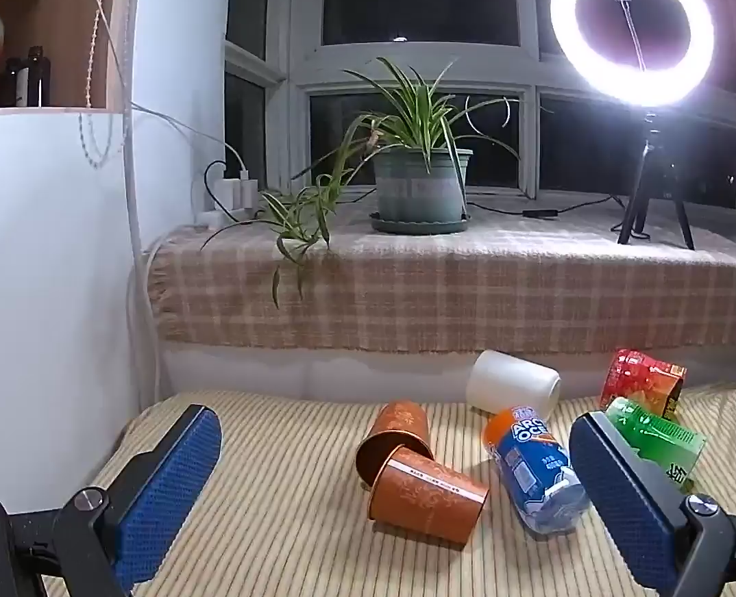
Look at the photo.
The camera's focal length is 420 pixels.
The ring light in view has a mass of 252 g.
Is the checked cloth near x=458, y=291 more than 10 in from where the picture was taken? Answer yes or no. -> Yes
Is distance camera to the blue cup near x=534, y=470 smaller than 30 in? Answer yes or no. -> Yes
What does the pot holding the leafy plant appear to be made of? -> The pot appears to be made of plastic.
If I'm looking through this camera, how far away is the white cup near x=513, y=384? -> 17.5 in
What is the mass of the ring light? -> 252 g
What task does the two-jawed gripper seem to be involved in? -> Picking up or sorting scattered items
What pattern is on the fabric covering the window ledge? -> It has a plaid pattern of crossing pale lines.
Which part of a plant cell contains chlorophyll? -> The chloroplast
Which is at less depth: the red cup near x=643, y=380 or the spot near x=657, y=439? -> The spot near x=657, y=439
